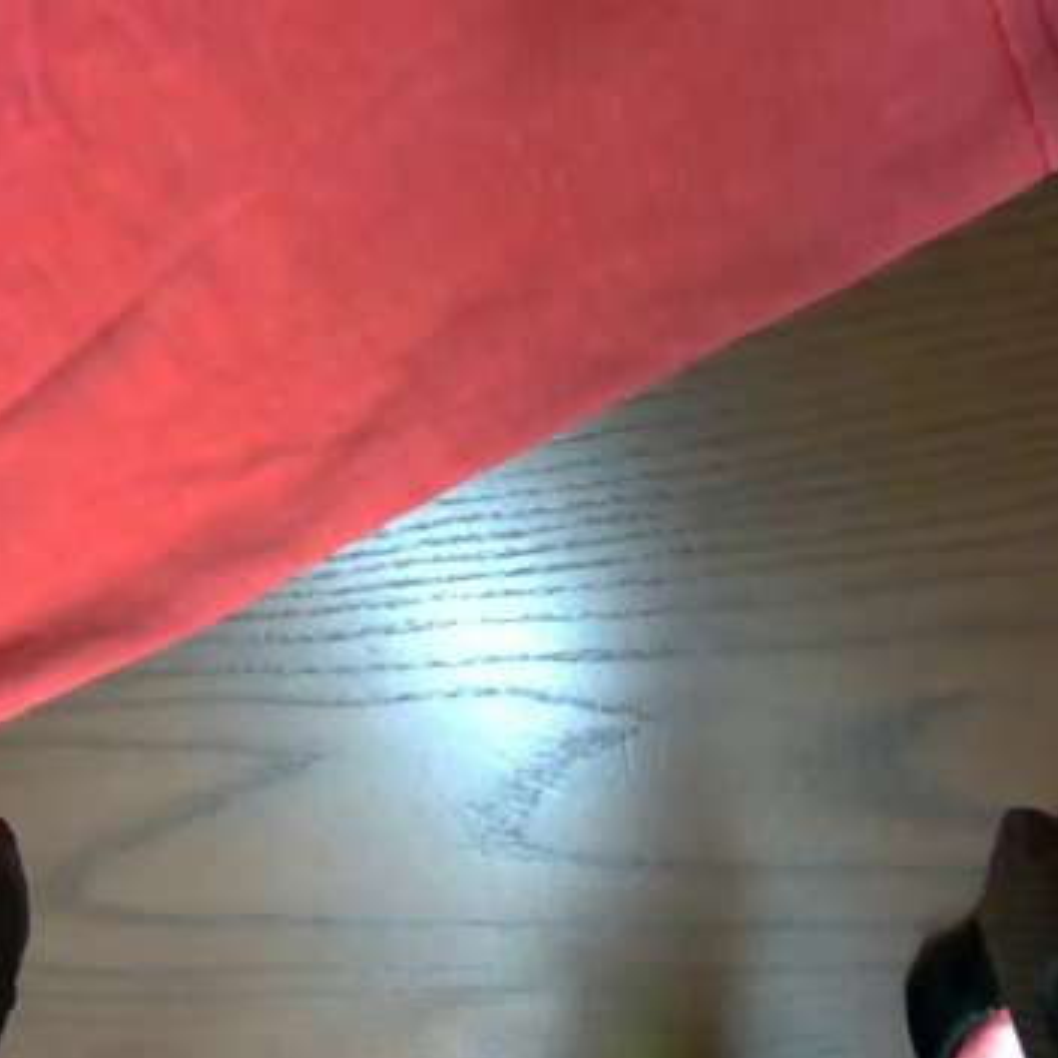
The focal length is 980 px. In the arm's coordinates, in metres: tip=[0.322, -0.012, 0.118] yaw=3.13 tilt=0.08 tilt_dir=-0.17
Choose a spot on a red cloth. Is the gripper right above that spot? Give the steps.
Red cloth: pixel (67, 290)
Going straight down, the gripper lands at: (548, 454)
Gap right in the image ≈ -0.103 m
Gap up in the image ≈ 0.035 m
Image right, in the arm's axes = (cos(yaw), sin(yaw)) = (cos(3.13), sin(3.13)) = (-1.000, 0.012)
Image up, in the arm's axes = (-sin(yaw), cos(yaw)) = (-0.012, -1.000)
Move = gap right × image right + gap up × image up = -0.103 × (-1.000, 0.012) + 0.035 × (-0.012, -1.000) = (0.103, -0.036) m
Target = tip + move = (0.322, -0.012) + (0.103, -0.036) = (0.425, -0.048) m
Distance to move = √(0.103² + (-0.036)²) = 0.109 m
Lined up (within 0.02 m)? 0.109 ≥ 0.02, so no
